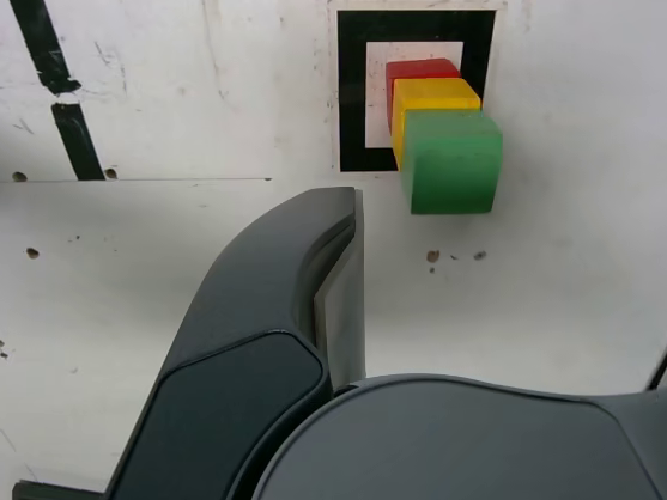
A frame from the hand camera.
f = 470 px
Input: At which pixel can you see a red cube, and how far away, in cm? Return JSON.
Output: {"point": [416, 72], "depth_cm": 27.8}
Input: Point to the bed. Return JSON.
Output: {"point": null}
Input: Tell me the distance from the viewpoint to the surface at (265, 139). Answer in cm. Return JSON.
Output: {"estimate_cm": 32.6}
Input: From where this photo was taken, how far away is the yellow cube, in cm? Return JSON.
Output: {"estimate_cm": 24.3}
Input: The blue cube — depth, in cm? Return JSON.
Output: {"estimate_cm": null}
